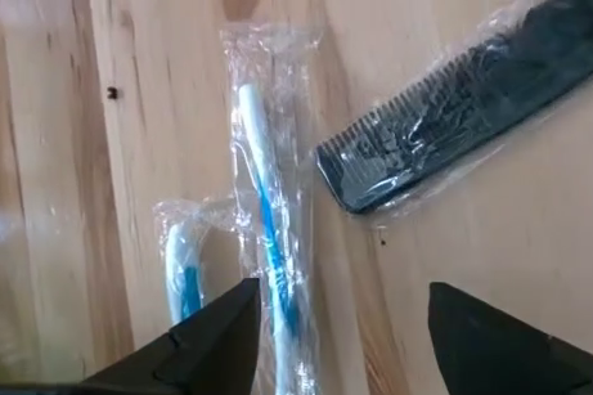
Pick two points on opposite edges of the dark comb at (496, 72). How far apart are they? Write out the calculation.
Real span ≈ 3.3 cm
Edges: (476, 42), (526, 118)
Span in pixels = √((526 - 476)² + (118 - 42)²) = 91 px
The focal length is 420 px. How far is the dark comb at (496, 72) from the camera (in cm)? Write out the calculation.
Distance from the camera = focal length × real span / span in pixels = 420 × 3.3 / 91 = 15.2 cm
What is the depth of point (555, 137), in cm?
14.7
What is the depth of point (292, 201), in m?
0.161
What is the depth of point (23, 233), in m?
0.192
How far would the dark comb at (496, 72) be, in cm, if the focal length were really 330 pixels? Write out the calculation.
Distance from the camera = focal length × real span / span in pixels = 330 × 3.3 / 91 = 12.0 cm
